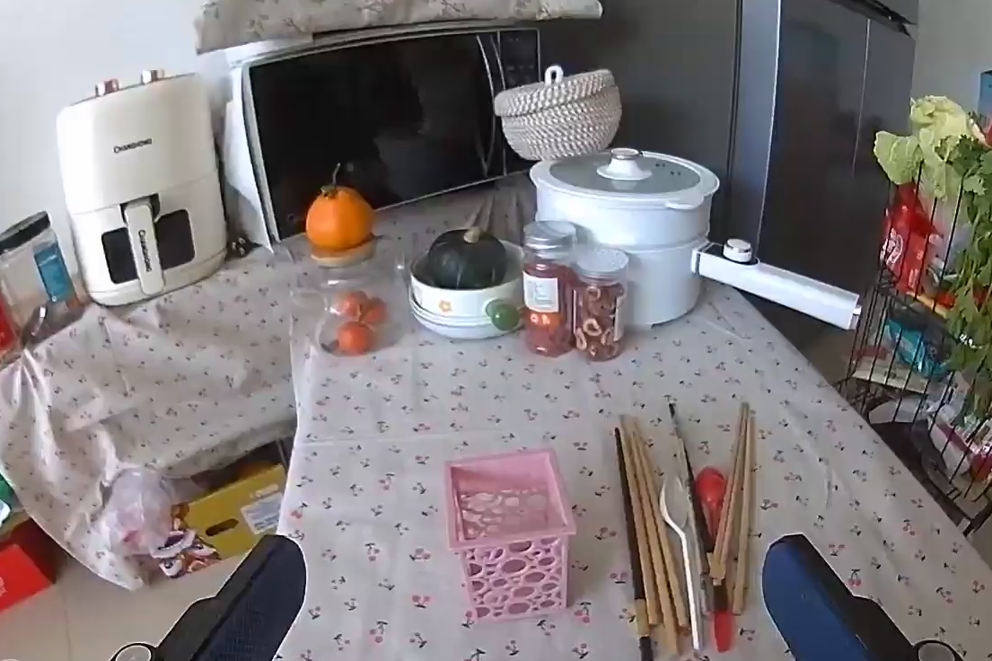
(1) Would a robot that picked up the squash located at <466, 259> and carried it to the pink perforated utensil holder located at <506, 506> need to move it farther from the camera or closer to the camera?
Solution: Closer
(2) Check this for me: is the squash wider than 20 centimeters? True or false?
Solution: False
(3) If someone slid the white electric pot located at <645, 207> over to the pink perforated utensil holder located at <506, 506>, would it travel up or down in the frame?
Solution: Down
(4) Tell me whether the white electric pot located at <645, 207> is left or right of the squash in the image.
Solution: Right
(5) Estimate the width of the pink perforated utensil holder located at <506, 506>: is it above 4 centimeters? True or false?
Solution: True
